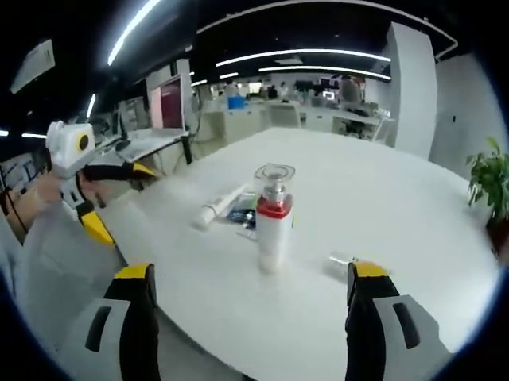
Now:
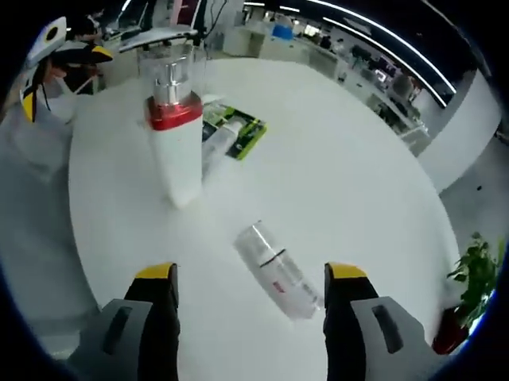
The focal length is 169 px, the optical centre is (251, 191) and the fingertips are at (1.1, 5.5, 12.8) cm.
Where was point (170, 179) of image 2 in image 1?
[280, 251]
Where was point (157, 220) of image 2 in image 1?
[262, 287]
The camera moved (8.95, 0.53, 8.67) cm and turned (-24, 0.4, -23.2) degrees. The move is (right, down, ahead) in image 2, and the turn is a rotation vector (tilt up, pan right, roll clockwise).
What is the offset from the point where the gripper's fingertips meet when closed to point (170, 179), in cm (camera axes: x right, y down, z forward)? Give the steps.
Same point in image 1: (280, 251)
Lens distortion: too large to triangulate
Depth ~ 13.5 cm
Right of the camera ~ -7.1 cm
Down from the camera ~ -1.0 cm
Offset = (right, down, depth) - fingertips = (-7.1, -1.0, 13.5) - (1.1, 5.5, 12.8) = (-8.2, -6.5, 0.7) cm
Between the fingers? no
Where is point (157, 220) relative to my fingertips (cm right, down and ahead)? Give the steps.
Same point in image 1: (262, 287)
Lens distortion: too large to triangulate
Depth ~ 17.3 cm
Right of the camera ~ -10.9 cm
Down from the camera ~ 3.4 cm
Offset = (right, down, depth) - fingertips = (-10.9, 3.4, 17.3) - (1.1, 5.5, 12.8) = (-12.0, -2.1, 4.5) cm
Between the fingers? no
